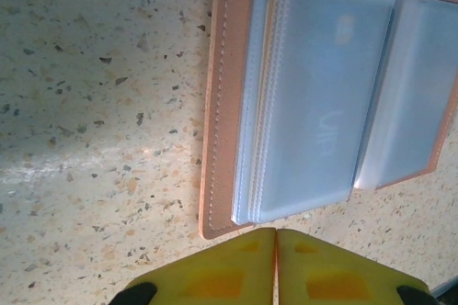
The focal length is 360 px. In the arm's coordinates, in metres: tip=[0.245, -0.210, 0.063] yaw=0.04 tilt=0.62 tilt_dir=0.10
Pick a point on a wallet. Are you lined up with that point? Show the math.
Wallet: at (337, 74)
Where the gripper would land if lowered vertically: (200, 165)
Offset right in the image: about 0.057 m
Offset up in the image: about 0.026 m
Image right, in the arm's axes = (cos(yaw), sin(yaw)) = (cos(0.04), sin(0.04)) = (0.999, 0.040)
Image up, in the arm's axes = (-sin(yaw), cos(yaw)) = (-0.040, 0.999)
Move = offset right * image right + offset up * image up = 0.057 * (0.999, 0.040) + 0.026 * (-0.040, 0.999) = (0.056, 0.028) m
Goal = tip + move = (0.245, -0.210) + (0.056, 0.028) = (0.301, -0.182) m
Length of the move = sqrt(0.056^2 + 0.028^2) = 0.063 m
Lined up (within 0.02 m)? 0.063 >= 0.02, so no
